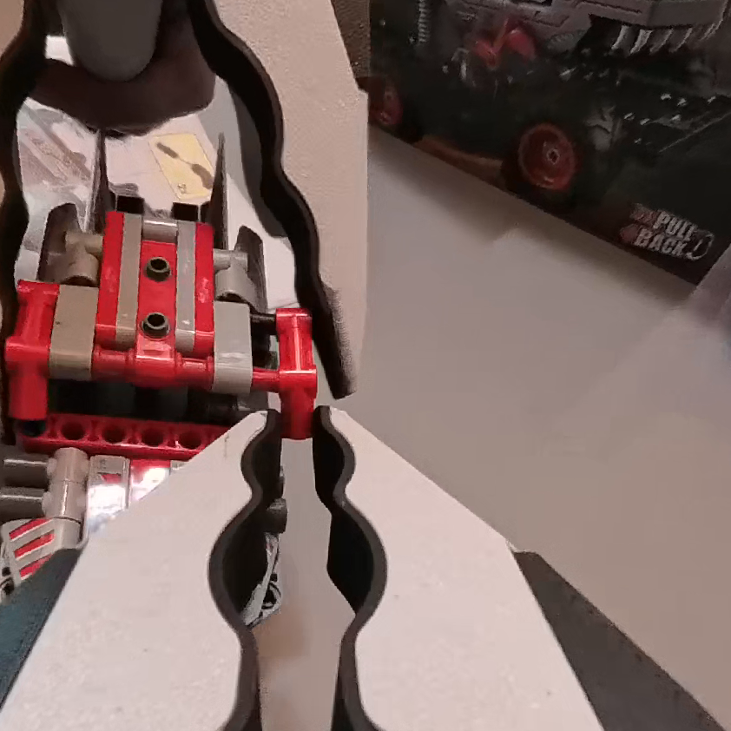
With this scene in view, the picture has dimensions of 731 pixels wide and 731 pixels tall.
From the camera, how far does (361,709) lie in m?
0.068

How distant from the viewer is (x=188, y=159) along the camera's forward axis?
13.86 inches

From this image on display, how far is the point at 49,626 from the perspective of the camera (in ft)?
0.244

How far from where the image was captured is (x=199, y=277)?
155 millimetres

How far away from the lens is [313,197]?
15.6cm

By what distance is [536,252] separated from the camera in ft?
1.257

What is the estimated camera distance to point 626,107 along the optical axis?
1.223ft
